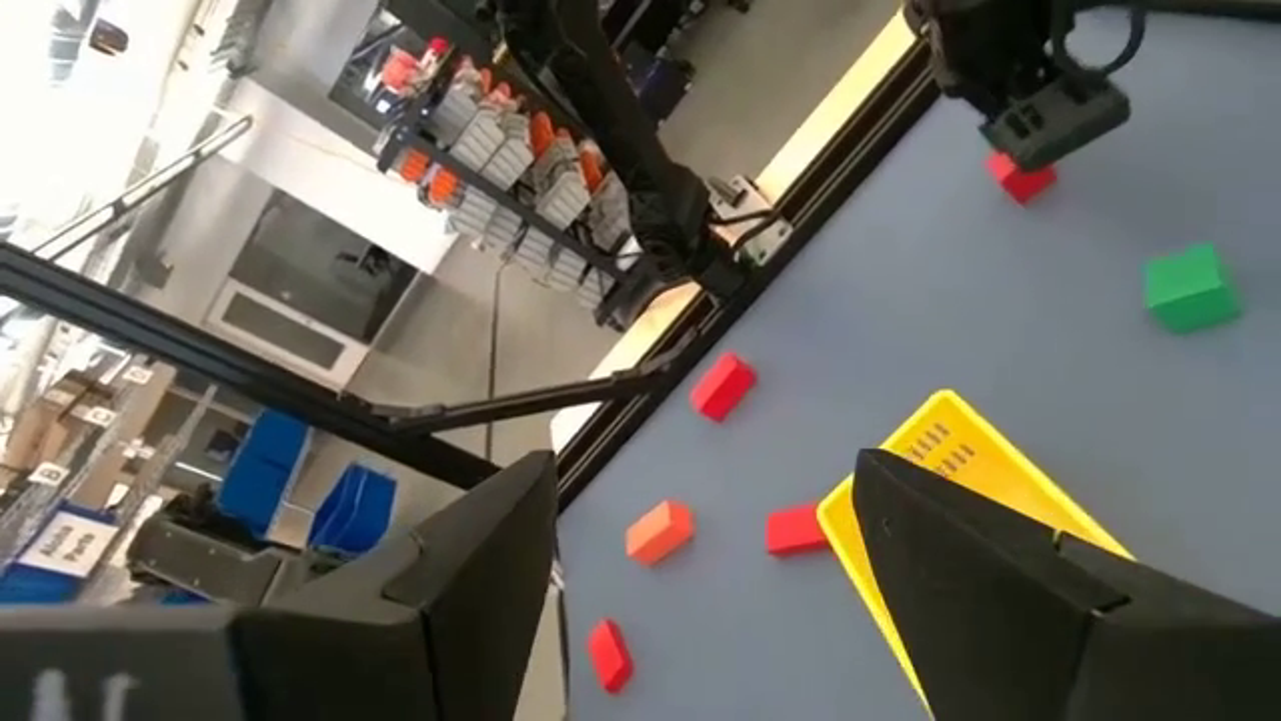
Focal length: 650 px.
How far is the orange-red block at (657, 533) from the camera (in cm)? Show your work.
True size ≈ 7.1 cm
Edge pixels: (629, 555), (689, 510)
Size in pixels = √((689 − 629)² + (555 − 510)²) = 75 px
Distance = focal length × true size ÷ size in pixels = 650 × 7.1 ÷ 75 = 61.5 cm
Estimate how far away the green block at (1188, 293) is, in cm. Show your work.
True size ≈ 4.0 cm
Edge pixels: (1176, 256), (1200, 328)
Size in pixels = √((1200 − 1176)² + (328 − 256)²) = 76 px
Distance = focal length × true size ÷ size in pixels = 650 × 4.0 ÷ 76 = 34.2 cm
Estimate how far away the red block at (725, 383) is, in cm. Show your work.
True size ≈ 6.3 cm
Edge pixels: (700, 412), (744, 363)
Size in pixels = √((744 − 700)² + (412 − 363)²) = 66 px
Distance = focal length × true size ÷ size in pixels = 650 × 6.3 ÷ 66 = 62.0 cm
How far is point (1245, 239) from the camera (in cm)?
34.3
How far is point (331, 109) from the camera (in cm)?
463.8
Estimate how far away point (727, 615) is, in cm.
50.8
